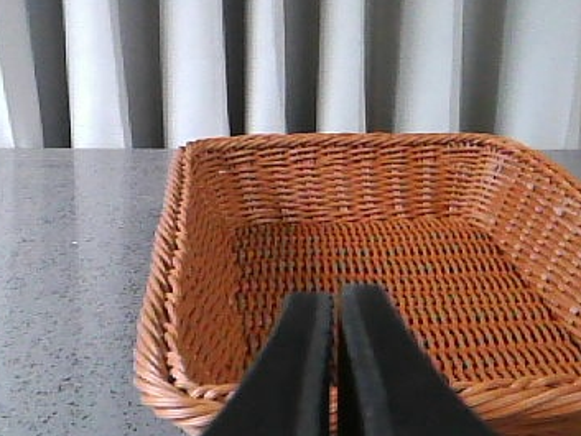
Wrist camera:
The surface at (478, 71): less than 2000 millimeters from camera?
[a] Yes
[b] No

a

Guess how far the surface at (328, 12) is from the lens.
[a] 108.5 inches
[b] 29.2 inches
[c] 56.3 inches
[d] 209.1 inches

b

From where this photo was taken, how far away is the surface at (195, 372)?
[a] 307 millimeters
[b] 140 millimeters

a

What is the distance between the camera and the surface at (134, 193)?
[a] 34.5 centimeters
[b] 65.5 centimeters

b

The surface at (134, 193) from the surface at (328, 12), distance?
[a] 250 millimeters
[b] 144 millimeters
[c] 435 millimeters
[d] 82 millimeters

a

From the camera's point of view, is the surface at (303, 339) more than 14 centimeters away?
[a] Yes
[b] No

b

